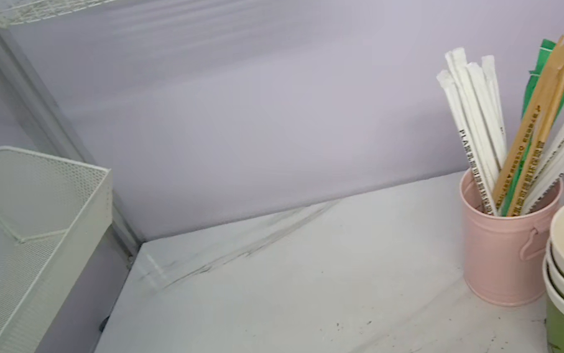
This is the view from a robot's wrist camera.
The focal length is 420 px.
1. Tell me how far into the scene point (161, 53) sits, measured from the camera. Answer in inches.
23.2 in
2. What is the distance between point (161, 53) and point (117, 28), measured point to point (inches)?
2.0 in
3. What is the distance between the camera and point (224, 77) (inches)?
23.4 in
